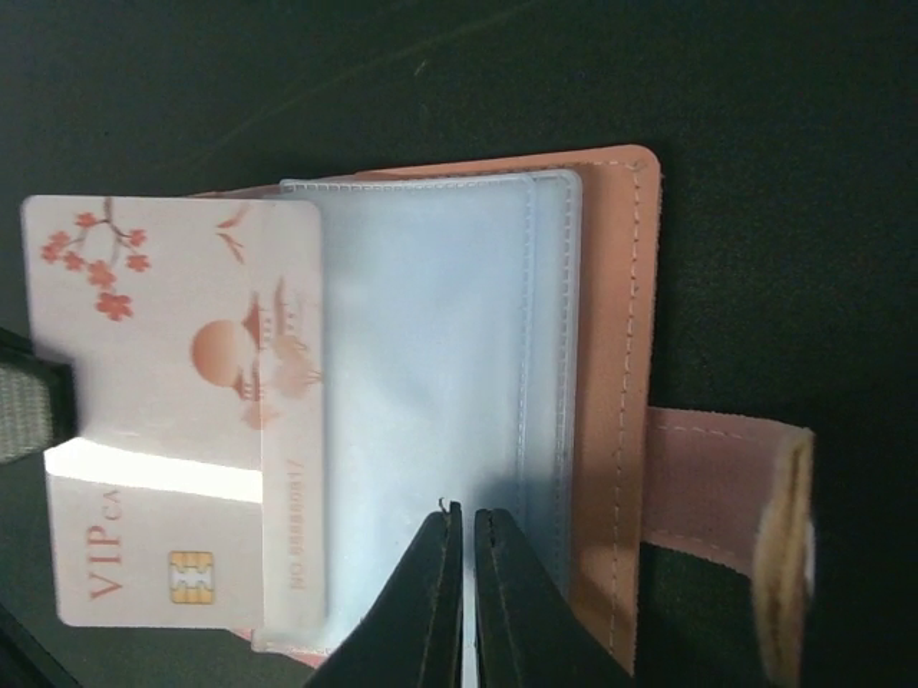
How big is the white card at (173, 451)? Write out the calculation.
Physical size ≈ 8.4 cm
Edges: (171, 200), (175, 625)
Apparent size = √((175 - 171)² + (625 - 200)²) = 425 px
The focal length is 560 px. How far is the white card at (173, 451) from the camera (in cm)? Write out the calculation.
Distance from the camera = focal length · physical size / apparent size = 560 · 8.4 / 425 = 11.1 cm
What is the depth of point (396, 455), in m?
0.104
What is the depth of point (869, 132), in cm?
7.9
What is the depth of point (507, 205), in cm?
9.6
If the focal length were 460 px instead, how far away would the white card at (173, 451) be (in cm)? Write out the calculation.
Distance from the camera = focal length · physical size / apparent size = 460 · 8.4 / 425 = 9.1 cm
